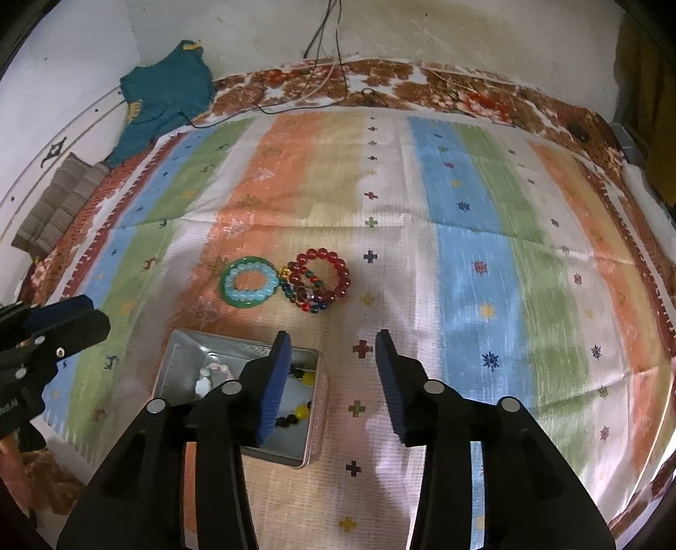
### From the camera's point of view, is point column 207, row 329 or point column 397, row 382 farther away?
point column 207, row 329

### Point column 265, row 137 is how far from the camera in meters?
about 0.504m

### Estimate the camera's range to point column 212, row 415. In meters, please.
about 0.064m

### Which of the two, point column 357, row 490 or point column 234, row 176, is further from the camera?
point column 234, row 176

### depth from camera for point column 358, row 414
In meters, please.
about 0.208m

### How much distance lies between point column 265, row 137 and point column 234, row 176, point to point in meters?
about 0.144m

